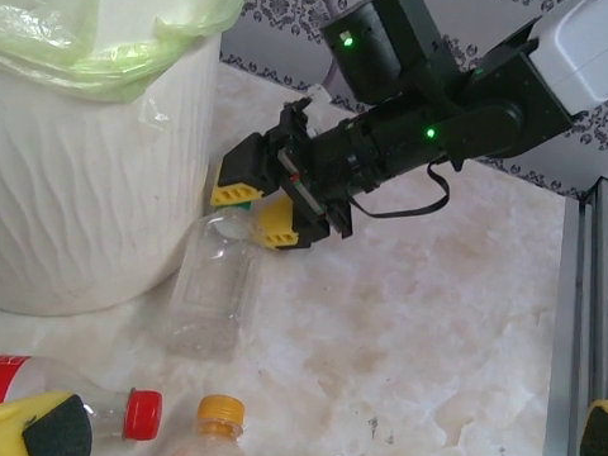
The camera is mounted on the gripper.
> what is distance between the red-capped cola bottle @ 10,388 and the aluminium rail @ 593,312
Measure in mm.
Looks like 493mm.
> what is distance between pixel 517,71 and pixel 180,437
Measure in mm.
Looks like 321mm.
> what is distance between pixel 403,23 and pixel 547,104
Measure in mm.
Looks like 101mm.
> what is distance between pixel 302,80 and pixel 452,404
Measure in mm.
Looks like 526mm.
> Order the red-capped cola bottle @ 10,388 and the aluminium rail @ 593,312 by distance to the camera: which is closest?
Closer: the red-capped cola bottle
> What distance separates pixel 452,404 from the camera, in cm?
Around 38cm.
